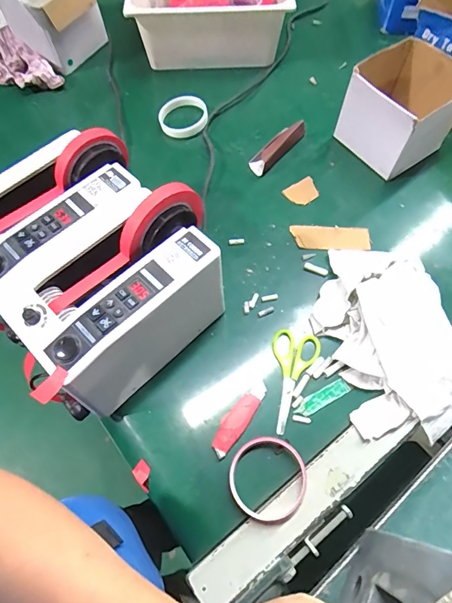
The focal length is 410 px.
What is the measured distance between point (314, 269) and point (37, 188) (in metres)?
0.382

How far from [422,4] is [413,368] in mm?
611

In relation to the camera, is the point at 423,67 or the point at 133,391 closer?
the point at 133,391

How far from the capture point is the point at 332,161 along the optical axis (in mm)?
680

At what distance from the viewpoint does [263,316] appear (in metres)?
0.553

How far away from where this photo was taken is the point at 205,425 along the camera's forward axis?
48.7cm

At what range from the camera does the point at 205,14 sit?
2.322 feet

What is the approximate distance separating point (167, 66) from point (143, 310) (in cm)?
58.1

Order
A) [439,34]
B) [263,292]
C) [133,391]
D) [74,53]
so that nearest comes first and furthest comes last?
[133,391]
[263,292]
[439,34]
[74,53]

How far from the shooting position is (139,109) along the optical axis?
73.3cm

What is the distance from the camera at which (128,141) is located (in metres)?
0.676

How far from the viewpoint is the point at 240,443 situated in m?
0.472

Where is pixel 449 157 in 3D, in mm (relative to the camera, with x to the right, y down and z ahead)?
(370, -239, 676)

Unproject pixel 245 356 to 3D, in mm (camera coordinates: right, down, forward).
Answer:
(25, 72, 526)

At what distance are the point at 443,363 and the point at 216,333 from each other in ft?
0.901

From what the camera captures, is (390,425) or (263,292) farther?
(263,292)

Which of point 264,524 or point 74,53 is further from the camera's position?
point 74,53

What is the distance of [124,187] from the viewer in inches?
18.47

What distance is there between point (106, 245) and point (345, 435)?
351 mm

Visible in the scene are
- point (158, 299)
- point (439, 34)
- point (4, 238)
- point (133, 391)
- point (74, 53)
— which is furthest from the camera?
point (74, 53)

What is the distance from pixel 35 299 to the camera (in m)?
0.411

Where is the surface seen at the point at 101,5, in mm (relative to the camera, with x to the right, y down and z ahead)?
(-282, -670, 926)

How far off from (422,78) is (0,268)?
2.202 feet
